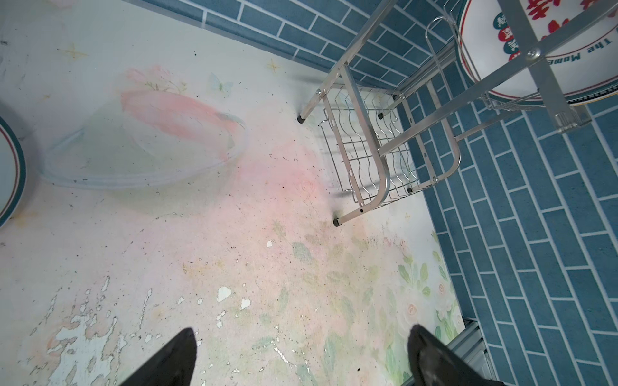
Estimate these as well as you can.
The edge-on teal-banded plate at x=481, y=23 — how much sideways and how much up or down to line up? Report lengths in centimeters. Reply in plain English.
Shift it 21.9 cm to the right and 15.6 cm up.
The dish rack at x=368, y=140 — how much sideways and how much up or down to line up? Report lengths in centimeters. Reply in plain English.
Shift it 10.3 cm to the right and 2.2 cm up.
what's the forward distance to the edge-on teal-banded plate at x=481, y=23 from the fingertips along the gripper's pointing direction
Report lengths in centimeters. Reply in plain English.
26.9 cm in the pointing direction.
From the fingertips, how far forward (along the gripper axis) is the dish rack at x=368, y=140? Report lengths in centimeters. Reply in plain English.
Still 28.3 cm.
